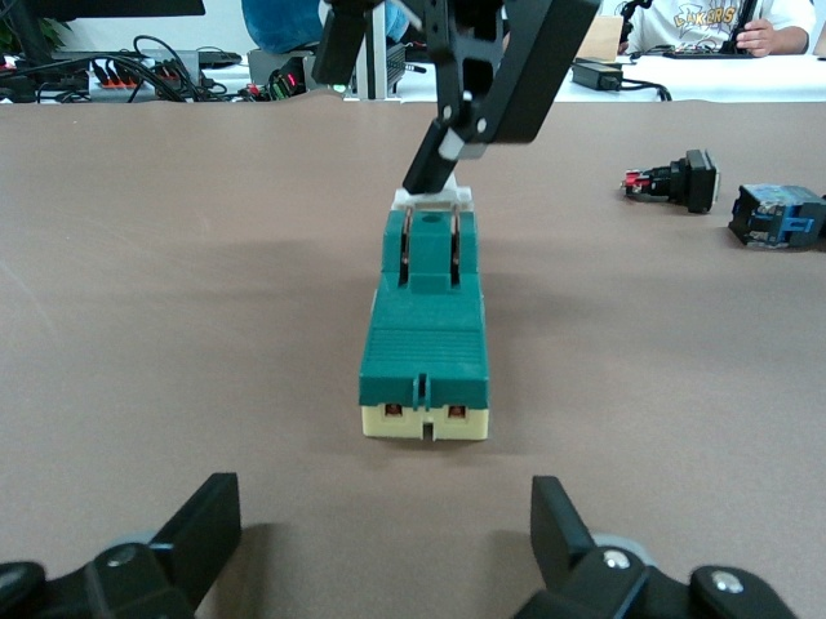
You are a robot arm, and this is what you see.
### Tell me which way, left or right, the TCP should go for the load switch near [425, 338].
right

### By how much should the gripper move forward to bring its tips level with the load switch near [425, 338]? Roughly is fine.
roughly 2cm

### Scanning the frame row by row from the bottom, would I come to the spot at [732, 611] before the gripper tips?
yes

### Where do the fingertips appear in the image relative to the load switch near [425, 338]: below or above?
below

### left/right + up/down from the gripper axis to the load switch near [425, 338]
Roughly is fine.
right 1cm, up 5cm

